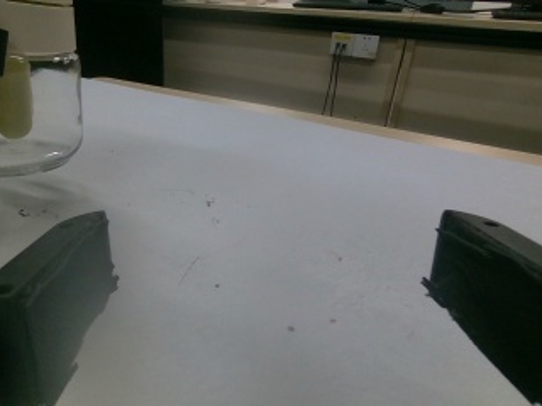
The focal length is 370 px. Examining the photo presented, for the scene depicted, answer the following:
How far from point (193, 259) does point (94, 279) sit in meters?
0.141

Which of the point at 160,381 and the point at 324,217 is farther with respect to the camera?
the point at 324,217

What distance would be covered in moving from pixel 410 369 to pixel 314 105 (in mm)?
1486

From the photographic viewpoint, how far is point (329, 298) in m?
0.201

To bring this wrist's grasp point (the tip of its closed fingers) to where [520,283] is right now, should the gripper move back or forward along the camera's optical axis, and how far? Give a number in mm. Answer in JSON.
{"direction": "back", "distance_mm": 39}

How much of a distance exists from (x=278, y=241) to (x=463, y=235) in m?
0.160

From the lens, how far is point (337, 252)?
236 mm

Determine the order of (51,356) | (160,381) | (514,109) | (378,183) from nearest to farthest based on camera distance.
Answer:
(51,356) < (160,381) < (378,183) < (514,109)

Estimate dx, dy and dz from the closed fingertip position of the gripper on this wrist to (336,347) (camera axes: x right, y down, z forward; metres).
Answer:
(0.032, 0.059, 0.062)

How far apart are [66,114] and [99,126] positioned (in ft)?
0.638

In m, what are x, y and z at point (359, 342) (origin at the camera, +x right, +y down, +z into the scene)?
(0.042, 0.066, 0.178)

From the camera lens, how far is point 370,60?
1.430 meters

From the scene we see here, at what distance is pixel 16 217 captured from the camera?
0.781 ft

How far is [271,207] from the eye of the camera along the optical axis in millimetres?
277

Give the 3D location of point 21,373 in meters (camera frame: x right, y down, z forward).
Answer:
(-0.041, 0.028, 0.057)

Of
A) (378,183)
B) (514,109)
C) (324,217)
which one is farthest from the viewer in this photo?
(514,109)

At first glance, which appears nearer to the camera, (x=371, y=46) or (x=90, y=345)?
(x=90, y=345)

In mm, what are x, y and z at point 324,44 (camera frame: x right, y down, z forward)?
(204, -615, 1448)

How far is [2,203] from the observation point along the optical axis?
0.820 feet

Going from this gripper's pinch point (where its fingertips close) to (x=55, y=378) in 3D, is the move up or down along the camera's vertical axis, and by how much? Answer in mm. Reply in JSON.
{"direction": "down", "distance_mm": 24}

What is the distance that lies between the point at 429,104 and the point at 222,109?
3.876 ft

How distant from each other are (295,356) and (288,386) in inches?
0.62

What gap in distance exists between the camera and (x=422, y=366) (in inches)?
6.72

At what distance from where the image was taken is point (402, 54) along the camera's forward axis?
4.551ft

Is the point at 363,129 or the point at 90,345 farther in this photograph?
the point at 363,129

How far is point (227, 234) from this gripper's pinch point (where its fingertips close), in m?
0.134

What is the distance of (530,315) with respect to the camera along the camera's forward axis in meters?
0.071
